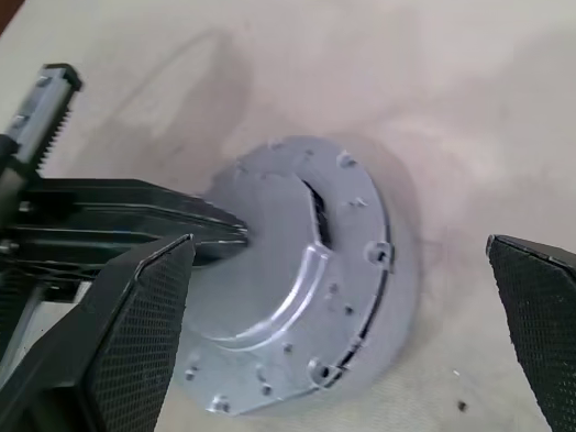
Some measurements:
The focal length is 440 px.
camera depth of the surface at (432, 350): 13 centimetres
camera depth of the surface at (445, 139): 15 centimetres
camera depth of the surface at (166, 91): 27 centimetres
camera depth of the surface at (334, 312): 12 centimetres
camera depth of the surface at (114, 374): 6 centimetres
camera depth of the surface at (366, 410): 14 centimetres
